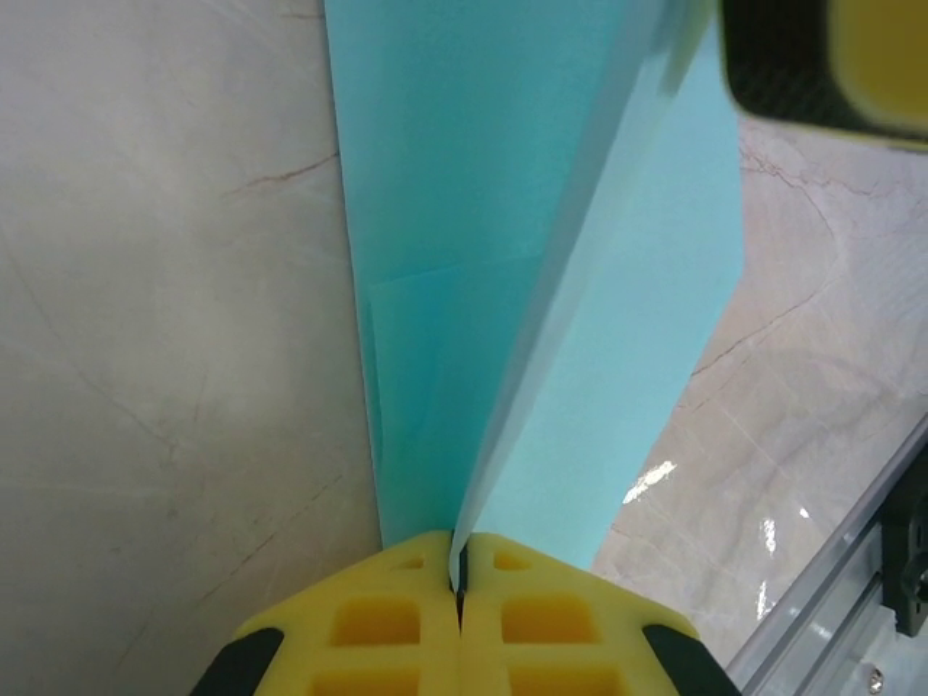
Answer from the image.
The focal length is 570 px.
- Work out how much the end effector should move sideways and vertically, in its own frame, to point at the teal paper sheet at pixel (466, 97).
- 0.1 centimetres to the right; 6.9 centimetres up
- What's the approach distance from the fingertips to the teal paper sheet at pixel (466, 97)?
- Around 2.2 centimetres
